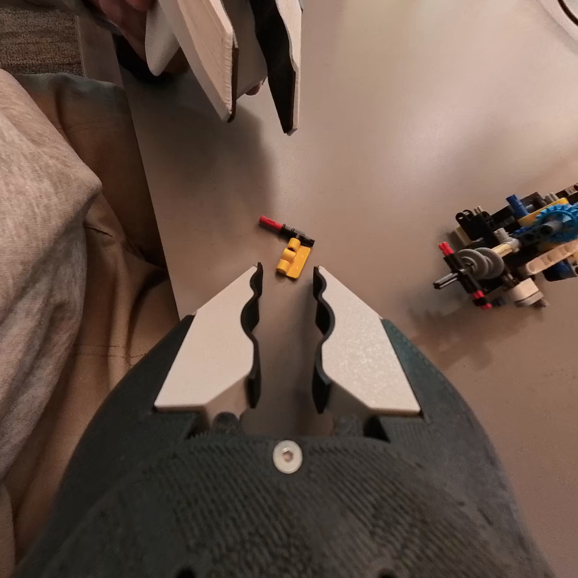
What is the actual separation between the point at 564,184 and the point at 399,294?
21.0 centimetres

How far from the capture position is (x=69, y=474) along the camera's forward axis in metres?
0.05

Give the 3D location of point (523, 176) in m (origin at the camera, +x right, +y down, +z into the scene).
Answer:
(0.212, -0.101, 0.219)

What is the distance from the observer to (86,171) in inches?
4.96

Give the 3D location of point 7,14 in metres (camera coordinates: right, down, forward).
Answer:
(-1.232, -1.203, 1.064)

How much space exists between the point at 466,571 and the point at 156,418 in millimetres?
65

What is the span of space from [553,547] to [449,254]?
17.5 centimetres

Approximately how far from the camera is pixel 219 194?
0.557 feet

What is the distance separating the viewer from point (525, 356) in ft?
0.55

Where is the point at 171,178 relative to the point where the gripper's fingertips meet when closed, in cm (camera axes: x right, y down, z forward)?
(-8.1, -6.1, 1.4)

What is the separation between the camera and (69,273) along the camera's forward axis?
13.3cm

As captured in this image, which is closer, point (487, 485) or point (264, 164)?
point (487, 485)

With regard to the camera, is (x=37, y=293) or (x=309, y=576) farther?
(x=37, y=293)

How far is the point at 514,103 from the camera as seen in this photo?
0.25 meters

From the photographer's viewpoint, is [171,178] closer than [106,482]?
No

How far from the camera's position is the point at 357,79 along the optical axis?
223 millimetres

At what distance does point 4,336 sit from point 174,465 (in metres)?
0.10

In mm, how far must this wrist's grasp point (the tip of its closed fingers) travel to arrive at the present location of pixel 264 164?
87

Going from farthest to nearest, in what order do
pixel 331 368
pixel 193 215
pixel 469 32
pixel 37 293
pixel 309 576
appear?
pixel 469 32 → pixel 193 215 → pixel 37 293 → pixel 331 368 → pixel 309 576

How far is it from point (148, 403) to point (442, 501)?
0.222 feet

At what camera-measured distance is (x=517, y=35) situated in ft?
0.93

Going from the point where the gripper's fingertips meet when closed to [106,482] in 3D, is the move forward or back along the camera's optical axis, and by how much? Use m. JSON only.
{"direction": "back", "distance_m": 0.103}

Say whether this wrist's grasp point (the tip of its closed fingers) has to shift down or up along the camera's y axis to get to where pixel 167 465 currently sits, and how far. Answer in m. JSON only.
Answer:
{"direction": "down", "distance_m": 0.050}

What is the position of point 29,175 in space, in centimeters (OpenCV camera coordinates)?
(-10.6, -4.6, 9.9)

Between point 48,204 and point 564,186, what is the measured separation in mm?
378

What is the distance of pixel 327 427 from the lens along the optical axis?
0.453 feet

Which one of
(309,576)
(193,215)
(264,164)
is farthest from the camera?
(264,164)
